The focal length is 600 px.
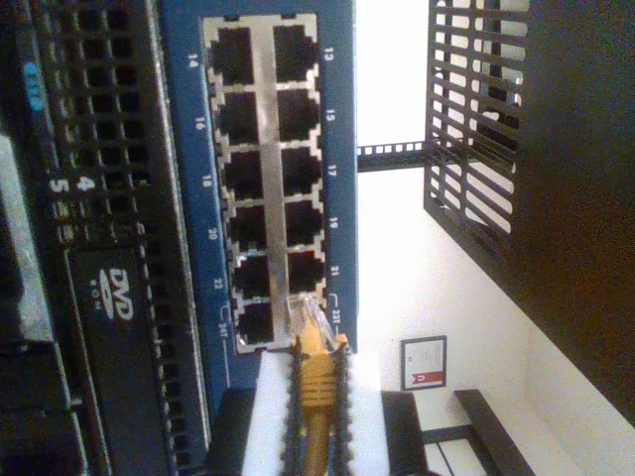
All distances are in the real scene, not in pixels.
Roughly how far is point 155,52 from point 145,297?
0.182ft

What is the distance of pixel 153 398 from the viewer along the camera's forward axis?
0.501 feet

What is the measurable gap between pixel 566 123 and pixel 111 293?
27.3 cm

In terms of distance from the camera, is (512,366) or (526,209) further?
(512,366)

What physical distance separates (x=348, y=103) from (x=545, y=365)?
3984 mm

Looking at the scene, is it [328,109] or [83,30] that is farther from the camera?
[328,109]

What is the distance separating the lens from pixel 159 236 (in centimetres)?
13.7

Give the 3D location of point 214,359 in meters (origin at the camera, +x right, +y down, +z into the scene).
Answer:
(-0.030, 0.033, 0.163)

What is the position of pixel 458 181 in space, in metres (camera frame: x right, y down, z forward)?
(0.111, -0.045, 0.504)

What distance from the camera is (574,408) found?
3475 mm

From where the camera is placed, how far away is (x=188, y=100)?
13.6cm

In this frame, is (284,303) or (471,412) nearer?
(284,303)

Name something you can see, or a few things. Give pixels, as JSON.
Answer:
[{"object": "yellow-orange cable", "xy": [316, 389]}]

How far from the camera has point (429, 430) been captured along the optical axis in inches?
152.18

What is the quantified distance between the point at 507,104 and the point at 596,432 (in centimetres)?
335.9

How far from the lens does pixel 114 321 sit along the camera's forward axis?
14.3cm

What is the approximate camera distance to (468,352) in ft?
12.819

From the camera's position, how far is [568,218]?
0.339 meters
